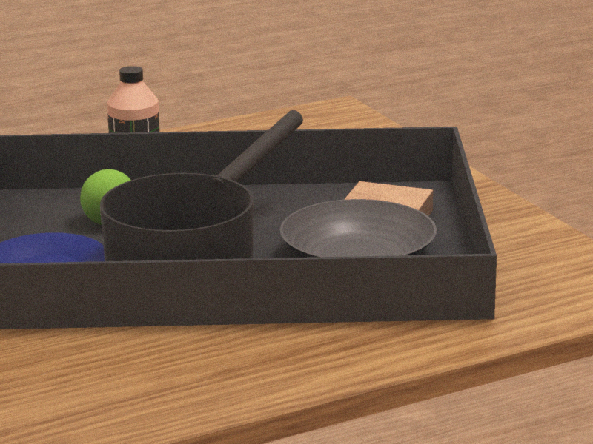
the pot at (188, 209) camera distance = 2.06 m
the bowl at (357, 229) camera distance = 2.10 m
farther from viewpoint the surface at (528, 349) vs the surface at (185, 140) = the surface at (185, 140)
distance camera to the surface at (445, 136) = 2.25 m
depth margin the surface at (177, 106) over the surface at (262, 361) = 3.23 m
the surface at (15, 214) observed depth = 2.19 m
